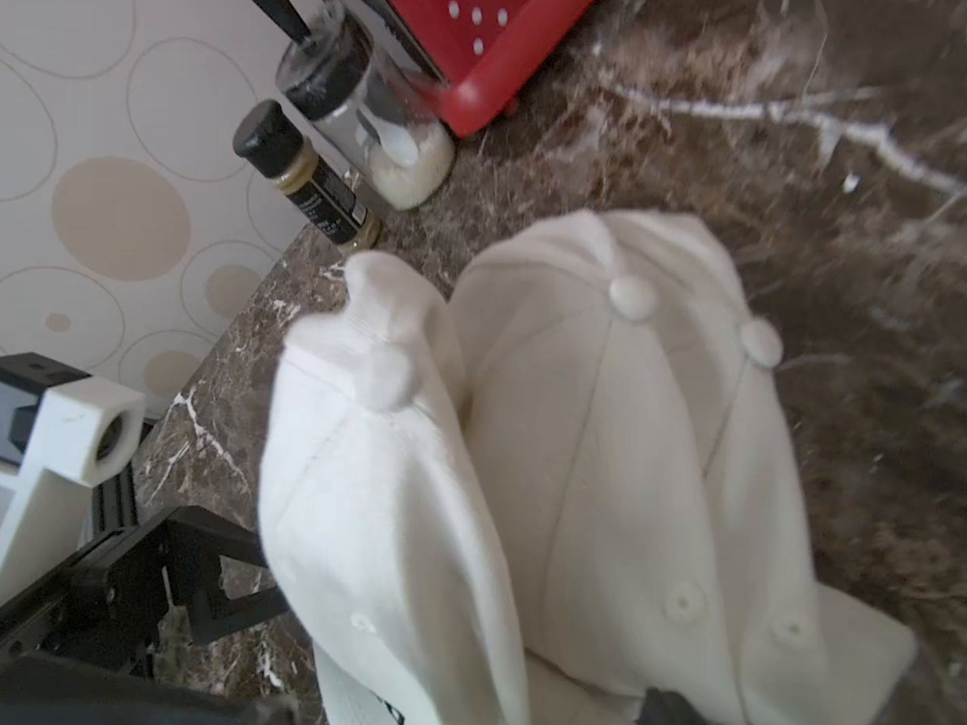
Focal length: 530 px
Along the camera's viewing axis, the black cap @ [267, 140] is 332 millimetres out.
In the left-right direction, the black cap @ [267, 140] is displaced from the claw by 128 millimetres left.
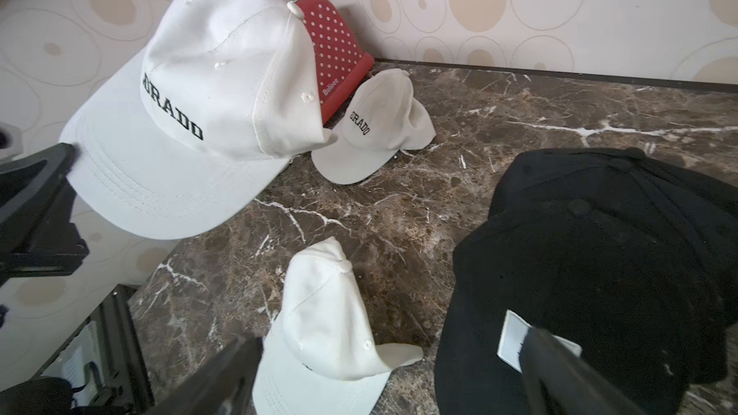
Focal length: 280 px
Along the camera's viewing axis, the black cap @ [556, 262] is 194 millimetres out.
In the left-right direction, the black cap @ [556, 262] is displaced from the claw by 114 millimetres right.
